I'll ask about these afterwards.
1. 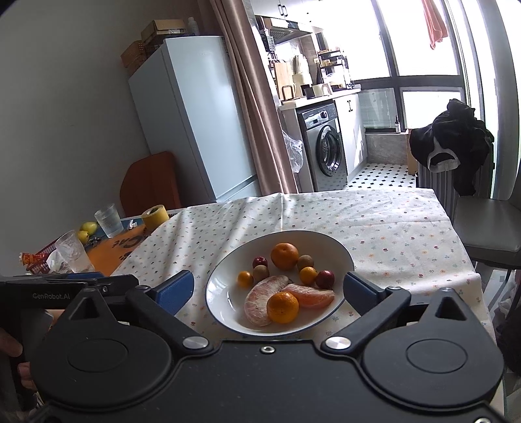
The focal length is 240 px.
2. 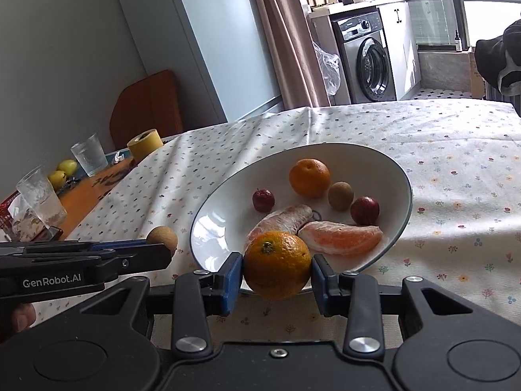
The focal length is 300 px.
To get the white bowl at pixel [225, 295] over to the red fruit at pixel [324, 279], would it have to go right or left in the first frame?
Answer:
Right
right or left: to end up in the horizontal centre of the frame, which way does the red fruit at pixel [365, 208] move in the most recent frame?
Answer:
Left
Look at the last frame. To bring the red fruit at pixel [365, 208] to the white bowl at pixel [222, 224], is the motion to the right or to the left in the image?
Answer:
Left
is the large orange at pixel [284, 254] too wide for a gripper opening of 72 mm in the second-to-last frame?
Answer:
No
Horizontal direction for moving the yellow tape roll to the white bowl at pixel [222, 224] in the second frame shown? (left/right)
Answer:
Right
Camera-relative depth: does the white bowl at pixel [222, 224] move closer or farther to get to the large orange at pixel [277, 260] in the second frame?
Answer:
Closer
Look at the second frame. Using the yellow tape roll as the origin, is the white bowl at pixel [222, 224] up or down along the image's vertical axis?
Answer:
Down
